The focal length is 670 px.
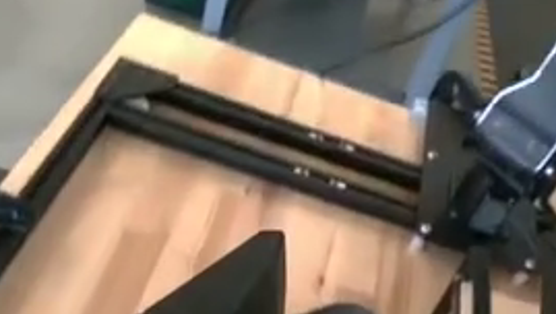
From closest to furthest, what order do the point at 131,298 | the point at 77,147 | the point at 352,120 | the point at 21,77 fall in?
the point at 131,298
the point at 77,147
the point at 352,120
the point at 21,77

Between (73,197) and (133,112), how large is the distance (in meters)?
0.105

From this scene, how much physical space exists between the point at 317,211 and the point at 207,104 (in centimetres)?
15.2

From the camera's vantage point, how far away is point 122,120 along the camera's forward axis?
0.637 meters

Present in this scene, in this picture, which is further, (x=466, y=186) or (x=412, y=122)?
(x=412, y=122)

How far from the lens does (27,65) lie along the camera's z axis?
6.407 ft

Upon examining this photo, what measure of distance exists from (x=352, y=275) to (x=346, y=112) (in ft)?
0.688

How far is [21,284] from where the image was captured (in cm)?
51.2

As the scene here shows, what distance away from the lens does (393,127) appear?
72.8cm

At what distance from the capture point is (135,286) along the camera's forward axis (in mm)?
531

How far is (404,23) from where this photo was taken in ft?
7.509

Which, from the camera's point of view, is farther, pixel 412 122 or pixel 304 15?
pixel 304 15

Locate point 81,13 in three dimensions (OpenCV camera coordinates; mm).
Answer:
(-605, -450, 2181)

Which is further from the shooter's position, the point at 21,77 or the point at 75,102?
the point at 21,77

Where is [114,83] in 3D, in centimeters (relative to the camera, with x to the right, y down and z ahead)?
(-15.1, -6.9, 65.5)

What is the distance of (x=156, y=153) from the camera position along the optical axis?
63.2 cm

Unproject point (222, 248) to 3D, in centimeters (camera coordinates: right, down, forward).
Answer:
(-4.5, 7.7, 57.4)

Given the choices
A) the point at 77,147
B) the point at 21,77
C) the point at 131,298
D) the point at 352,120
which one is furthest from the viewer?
the point at 21,77

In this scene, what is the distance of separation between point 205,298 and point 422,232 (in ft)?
1.845

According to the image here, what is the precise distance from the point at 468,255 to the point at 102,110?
365 millimetres

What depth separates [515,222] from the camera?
0.616 m

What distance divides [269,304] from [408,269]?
1.742 ft

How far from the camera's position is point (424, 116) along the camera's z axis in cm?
75.3
